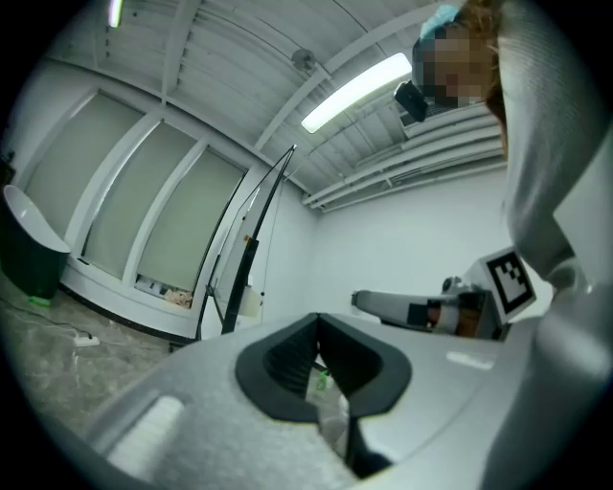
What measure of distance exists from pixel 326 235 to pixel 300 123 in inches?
66.22

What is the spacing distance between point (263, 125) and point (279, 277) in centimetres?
211.6

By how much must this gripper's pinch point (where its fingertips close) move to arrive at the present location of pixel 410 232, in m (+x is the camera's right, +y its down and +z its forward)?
(1.090, -0.170, 1.323)

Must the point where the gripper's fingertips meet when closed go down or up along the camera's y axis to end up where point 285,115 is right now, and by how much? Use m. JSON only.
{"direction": "up", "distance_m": 1.456}

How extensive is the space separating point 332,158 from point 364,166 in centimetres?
46.6

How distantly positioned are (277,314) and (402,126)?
105.28 inches

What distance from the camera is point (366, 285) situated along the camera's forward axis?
1.559 meters

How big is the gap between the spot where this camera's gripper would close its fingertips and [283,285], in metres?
2.070

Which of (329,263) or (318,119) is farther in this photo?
(329,263)

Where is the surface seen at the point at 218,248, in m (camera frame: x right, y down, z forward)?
(-1.115, 0.070, 1.564)

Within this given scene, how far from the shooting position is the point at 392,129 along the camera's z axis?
4.167 feet

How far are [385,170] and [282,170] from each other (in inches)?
62.42

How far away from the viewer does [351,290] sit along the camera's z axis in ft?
5.443

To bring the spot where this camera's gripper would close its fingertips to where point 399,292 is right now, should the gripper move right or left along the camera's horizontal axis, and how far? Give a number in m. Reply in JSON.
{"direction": "right", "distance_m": 0.865}

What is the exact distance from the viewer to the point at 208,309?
1.351 metres

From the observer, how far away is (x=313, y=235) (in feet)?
8.546

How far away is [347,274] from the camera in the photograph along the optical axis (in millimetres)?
1805

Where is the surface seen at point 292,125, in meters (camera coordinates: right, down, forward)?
(-0.242, -1.477, 1.529)

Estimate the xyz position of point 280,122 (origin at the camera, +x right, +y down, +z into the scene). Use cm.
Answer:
(-36.4, -139.0, 136.2)

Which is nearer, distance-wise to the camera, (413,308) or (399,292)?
(413,308)

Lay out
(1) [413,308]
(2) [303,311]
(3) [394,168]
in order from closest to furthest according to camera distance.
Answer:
(1) [413,308]
(3) [394,168]
(2) [303,311]

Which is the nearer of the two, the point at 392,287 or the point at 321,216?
the point at 392,287

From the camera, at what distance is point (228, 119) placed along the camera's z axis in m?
1.479

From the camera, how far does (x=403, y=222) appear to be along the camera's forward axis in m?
1.537

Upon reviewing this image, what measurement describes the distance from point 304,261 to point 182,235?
1755 millimetres

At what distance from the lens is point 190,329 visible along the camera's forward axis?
116.3 centimetres

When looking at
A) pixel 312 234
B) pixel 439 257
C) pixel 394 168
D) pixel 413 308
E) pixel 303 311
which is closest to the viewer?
pixel 413 308
